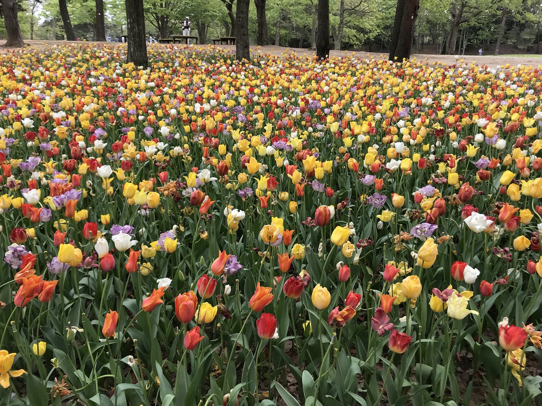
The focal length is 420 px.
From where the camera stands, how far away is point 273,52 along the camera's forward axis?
18594mm

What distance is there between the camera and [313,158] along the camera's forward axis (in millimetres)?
2689

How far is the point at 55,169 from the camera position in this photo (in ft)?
11.9

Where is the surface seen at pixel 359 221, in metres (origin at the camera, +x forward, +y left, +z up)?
(2.96, -0.63, -0.13)

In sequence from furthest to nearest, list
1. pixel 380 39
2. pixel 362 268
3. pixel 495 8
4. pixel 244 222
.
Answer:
pixel 380 39 > pixel 495 8 > pixel 244 222 > pixel 362 268

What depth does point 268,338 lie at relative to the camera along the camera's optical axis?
1.36m

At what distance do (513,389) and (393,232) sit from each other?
3.25 feet

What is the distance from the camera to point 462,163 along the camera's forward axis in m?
3.76

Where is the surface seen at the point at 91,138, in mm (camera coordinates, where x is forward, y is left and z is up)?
(3820, 1652, 592)

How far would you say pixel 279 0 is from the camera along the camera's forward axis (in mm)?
29234

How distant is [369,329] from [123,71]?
10454 mm

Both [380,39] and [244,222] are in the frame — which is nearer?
[244,222]

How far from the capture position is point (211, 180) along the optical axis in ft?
11.6

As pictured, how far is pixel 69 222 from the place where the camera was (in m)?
2.59

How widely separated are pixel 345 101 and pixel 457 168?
235cm

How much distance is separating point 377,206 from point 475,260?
0.61 meters

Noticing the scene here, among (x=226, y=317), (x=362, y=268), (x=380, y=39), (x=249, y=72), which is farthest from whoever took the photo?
(x=380, y=39)

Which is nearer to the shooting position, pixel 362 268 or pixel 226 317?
pixel 226 317

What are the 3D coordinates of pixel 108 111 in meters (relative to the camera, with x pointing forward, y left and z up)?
(6.10, 2.39, 1.34)

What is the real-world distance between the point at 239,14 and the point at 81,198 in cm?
1039

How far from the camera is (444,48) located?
5709 cm

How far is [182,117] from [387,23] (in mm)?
43580
